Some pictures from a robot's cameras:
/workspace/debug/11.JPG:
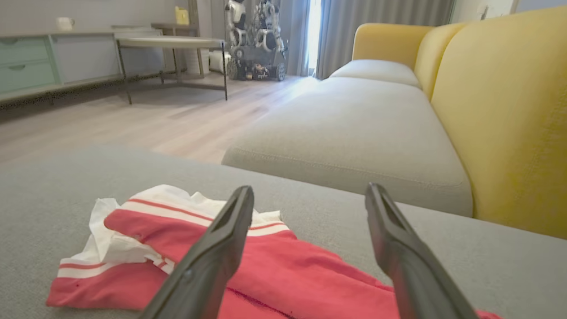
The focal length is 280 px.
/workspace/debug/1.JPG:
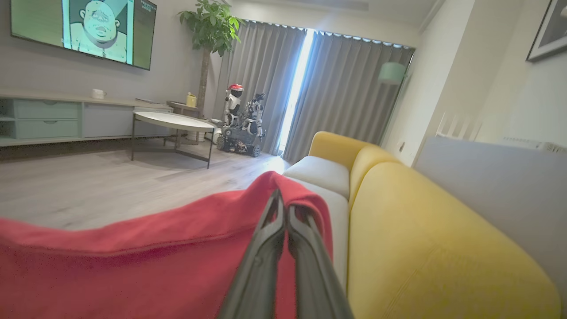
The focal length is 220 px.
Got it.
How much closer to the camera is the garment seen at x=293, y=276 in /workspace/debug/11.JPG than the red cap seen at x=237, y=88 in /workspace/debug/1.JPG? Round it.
3.4 meters
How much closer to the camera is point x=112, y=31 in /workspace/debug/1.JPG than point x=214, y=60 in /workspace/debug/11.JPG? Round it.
1.6 meters
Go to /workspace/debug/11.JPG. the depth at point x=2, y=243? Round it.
Roughly 0.3 meters
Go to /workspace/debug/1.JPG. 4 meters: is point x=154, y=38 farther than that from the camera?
No
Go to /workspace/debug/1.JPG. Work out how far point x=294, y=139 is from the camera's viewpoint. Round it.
Roughly 3.8 meters
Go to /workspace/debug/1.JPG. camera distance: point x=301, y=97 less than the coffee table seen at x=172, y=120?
No
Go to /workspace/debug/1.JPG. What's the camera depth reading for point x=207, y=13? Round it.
Roughly 2.9 meters
